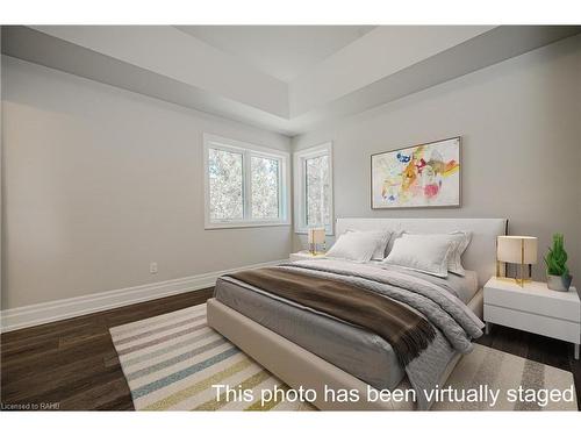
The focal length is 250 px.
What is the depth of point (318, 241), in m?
3.773
